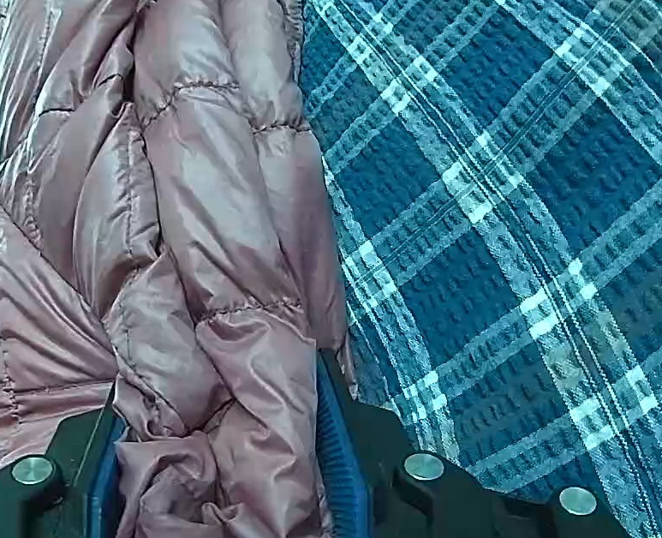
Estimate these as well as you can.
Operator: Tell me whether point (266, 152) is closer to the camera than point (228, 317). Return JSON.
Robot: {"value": false}
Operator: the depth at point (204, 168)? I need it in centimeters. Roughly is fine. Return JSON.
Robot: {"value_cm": 12}
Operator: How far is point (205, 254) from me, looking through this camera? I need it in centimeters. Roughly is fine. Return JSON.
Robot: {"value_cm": 11}
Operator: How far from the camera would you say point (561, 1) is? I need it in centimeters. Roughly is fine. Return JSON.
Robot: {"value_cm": 10}
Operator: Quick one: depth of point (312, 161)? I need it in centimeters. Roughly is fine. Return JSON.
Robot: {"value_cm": 13}
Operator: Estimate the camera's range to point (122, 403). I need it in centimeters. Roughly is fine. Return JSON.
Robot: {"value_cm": 10}
